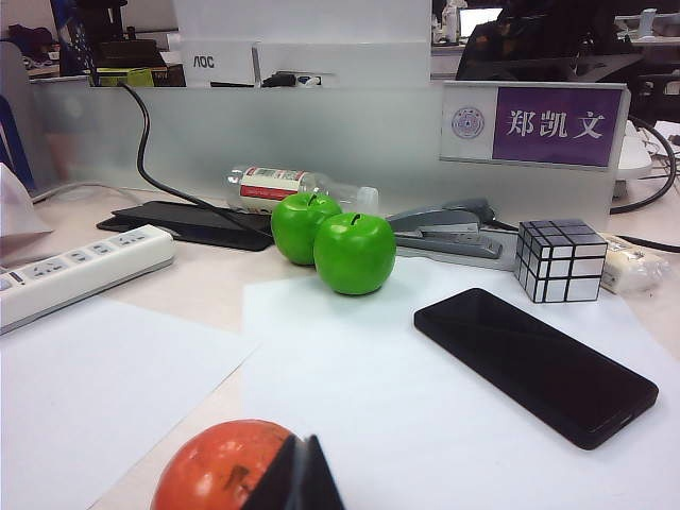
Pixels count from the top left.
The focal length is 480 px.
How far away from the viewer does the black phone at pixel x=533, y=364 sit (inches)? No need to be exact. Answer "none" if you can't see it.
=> Around 14 in
